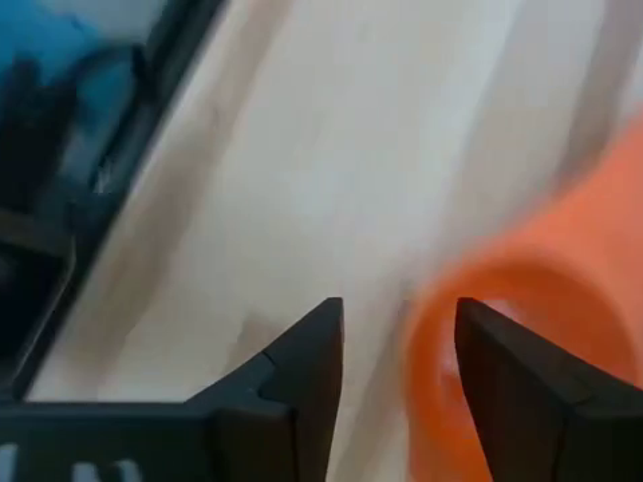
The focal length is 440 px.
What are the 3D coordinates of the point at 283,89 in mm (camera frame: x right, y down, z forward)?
(-12, -51, 150)

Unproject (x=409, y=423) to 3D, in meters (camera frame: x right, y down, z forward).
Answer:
(0.025, 0.051, 0.121)

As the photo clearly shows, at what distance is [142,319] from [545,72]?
15.2 centimetres

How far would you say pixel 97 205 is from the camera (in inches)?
5.85

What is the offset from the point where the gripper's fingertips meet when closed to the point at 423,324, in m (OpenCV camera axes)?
(0.007, 0.003, 0.010)

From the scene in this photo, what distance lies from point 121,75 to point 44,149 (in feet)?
0.123

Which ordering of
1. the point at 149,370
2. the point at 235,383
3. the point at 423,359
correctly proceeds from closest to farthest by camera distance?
the point at 235,383 → the point at 423,359 → the point at 149,370

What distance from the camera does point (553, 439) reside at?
6.6 cm

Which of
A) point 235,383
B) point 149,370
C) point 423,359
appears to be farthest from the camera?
point 149,370

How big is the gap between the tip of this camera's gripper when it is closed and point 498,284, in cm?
2.8

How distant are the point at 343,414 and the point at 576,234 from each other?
8.1 centimetres

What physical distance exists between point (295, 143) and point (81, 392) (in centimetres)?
10.1

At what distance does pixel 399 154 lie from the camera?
14.0 centimetres

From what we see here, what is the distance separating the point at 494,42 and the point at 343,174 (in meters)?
0.069

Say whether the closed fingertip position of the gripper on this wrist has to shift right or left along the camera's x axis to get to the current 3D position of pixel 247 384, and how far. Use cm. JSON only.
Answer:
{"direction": "left", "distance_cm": 3.2}

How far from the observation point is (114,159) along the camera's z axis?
152 millimetres

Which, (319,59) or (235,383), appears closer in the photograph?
(235,383)

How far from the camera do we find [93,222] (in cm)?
14.8

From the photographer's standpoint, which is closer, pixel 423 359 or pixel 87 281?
pixel 423 359

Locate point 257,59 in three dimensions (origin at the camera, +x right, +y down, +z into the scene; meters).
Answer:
(-0.021, -0.062, 0.153)

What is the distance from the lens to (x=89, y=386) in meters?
0.139

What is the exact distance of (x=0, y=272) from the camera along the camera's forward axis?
0.122 meters

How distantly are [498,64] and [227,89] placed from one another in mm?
92

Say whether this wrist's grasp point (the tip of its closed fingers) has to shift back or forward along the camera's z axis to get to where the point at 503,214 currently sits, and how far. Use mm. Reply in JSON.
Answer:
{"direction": "forward", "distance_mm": 25}

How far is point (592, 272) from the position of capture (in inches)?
3.94

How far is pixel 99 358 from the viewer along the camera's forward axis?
14.0 centimetres
